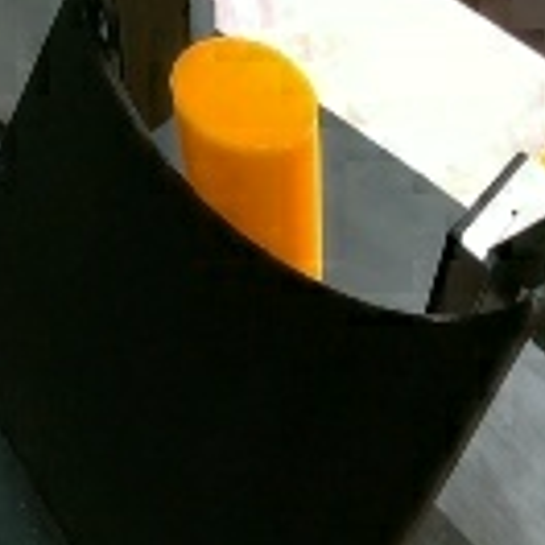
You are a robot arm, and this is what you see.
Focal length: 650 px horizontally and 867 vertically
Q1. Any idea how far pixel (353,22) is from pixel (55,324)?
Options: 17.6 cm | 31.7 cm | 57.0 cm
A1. 57.0 cm

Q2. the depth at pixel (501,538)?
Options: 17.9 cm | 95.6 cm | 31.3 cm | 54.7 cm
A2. 31.3 cm

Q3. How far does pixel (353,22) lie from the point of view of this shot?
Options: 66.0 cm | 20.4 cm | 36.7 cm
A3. 66.0 cm

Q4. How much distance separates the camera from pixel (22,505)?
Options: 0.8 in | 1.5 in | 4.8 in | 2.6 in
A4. 4.8 in

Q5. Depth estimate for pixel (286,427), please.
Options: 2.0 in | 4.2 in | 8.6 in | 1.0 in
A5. 4.2 in

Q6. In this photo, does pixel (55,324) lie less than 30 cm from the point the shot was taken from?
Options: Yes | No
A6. Yes

